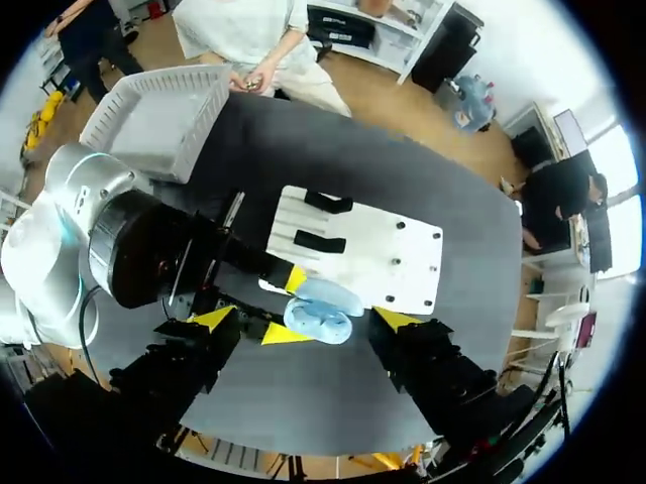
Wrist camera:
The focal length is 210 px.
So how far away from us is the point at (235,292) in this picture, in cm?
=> 29.2 centimeters
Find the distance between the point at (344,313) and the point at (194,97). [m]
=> 0.499 meters
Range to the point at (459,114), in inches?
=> 51.6 inches
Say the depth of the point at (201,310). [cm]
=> 14.1 centimeters
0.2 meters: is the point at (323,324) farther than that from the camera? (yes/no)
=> no
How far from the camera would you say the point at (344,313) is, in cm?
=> 13.6 centimeters
